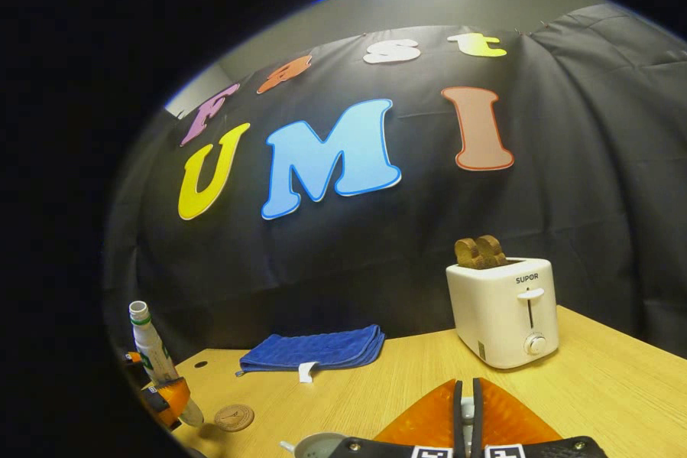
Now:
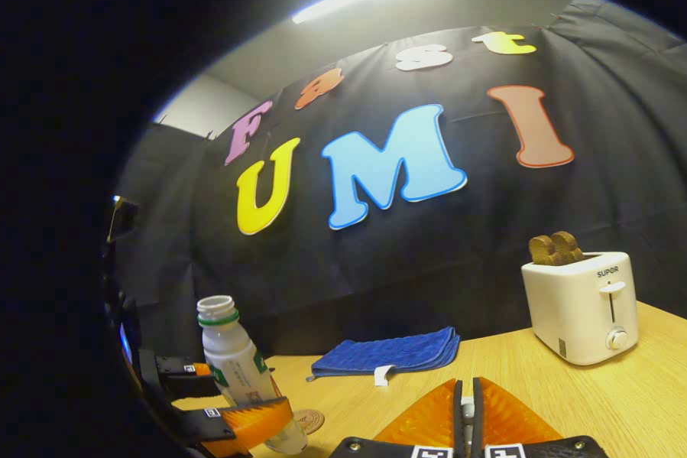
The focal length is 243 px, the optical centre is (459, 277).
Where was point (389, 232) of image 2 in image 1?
[319, 226]
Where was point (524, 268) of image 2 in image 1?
[448, 270]
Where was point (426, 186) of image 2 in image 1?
[360, 181]
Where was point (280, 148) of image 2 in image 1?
[230, 133]
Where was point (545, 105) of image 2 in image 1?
[495, 109]
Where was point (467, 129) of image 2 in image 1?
[412, 127]
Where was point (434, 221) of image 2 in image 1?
[363, 217]
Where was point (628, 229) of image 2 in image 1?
[557, 237]
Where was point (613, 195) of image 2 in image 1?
[547, 203]
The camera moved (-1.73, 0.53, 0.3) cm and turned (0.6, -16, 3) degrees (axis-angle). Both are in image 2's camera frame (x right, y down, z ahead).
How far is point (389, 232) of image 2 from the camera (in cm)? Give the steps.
In image 1: (319, 226)
Lens distortion: too large to triangulate
Depth ≈ 51.5 cm
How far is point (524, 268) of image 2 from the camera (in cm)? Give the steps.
In image 1: (448, 270)
Lens distortion: small
With the camera's turn undone = (448, 270) rotated by (-0.6, 16, -3) degrees = (517, 271)
Shift in x = 517 − 524 = -7 px, too small to triangulate
Depth ≈ 44.1 cm
